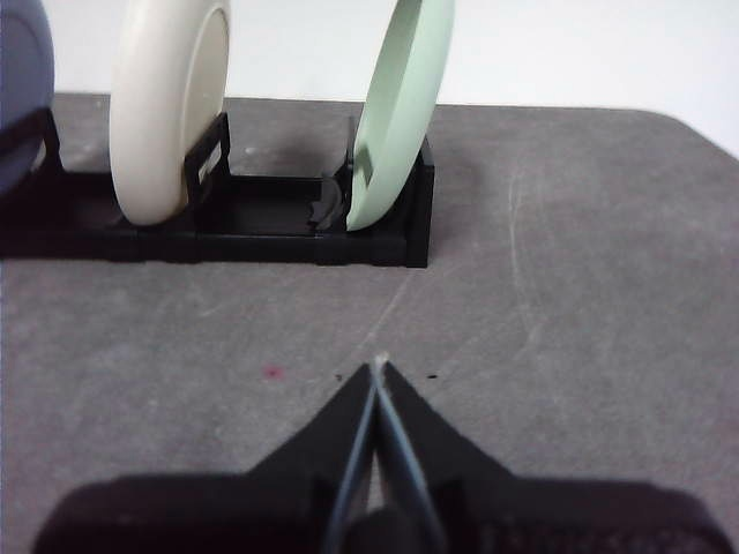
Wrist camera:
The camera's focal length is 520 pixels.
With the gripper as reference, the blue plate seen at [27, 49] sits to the left.
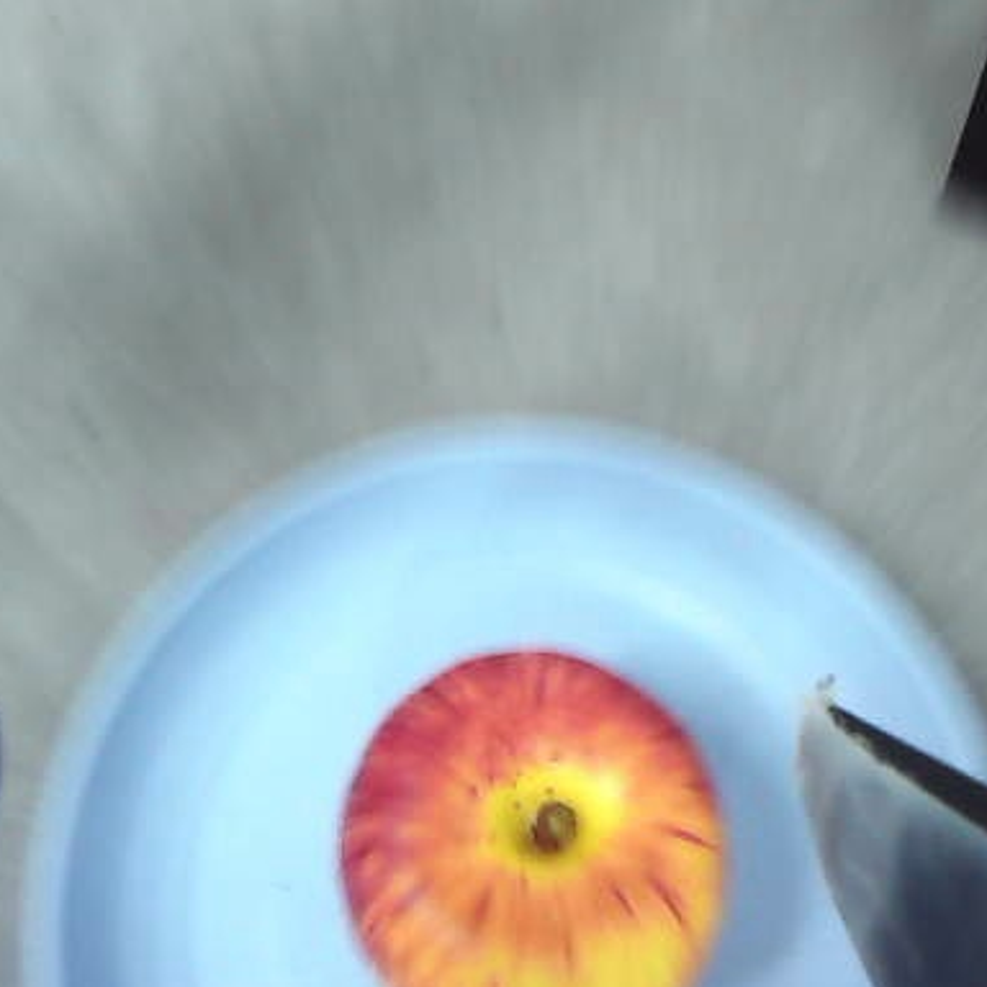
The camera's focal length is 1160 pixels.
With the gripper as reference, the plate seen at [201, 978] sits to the left.
